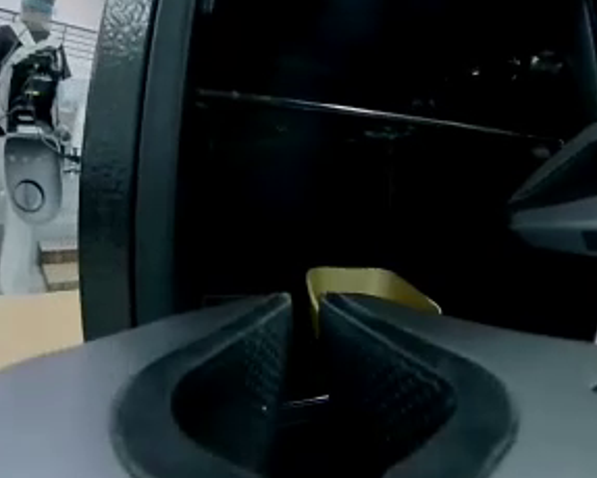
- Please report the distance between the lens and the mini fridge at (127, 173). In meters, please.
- 0.092 m
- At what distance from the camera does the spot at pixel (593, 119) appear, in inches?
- 6.9 in
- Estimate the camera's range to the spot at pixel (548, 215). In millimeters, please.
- 150 mm
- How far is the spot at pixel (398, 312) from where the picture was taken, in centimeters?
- 10.0 cm
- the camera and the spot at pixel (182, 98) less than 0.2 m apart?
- yes
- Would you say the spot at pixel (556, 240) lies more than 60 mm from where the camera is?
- yes
